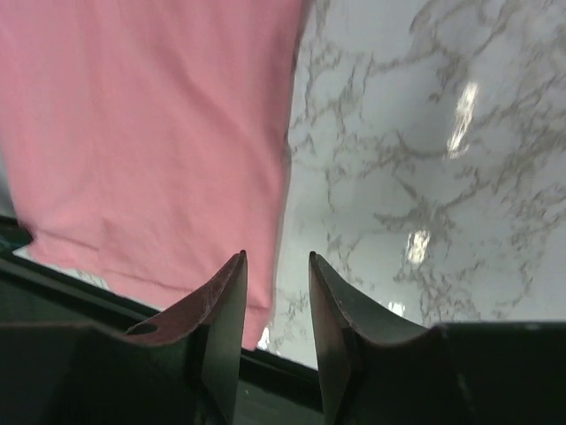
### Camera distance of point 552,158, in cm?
Its depth is about 12.6 cm.

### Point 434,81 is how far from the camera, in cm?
Point 434,81 sits about 12.9 cm away.

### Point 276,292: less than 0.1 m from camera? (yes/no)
no

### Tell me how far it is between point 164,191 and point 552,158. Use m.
Estimated: 0.177 m.

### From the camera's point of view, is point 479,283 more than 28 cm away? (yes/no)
no

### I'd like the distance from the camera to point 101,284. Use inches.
10.2 in or so.

